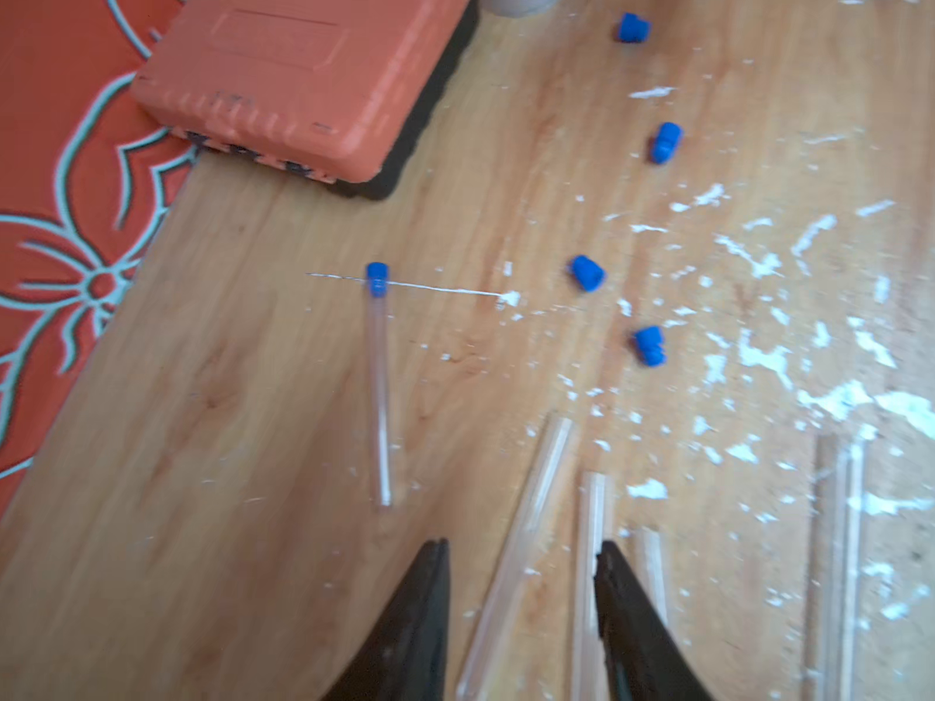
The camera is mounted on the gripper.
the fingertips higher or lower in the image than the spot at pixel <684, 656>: Higher.
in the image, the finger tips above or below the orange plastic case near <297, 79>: Below.
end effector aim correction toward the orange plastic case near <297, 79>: Left by 17 centimeters, up by 12 centimeters.
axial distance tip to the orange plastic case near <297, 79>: 28 centimeters.
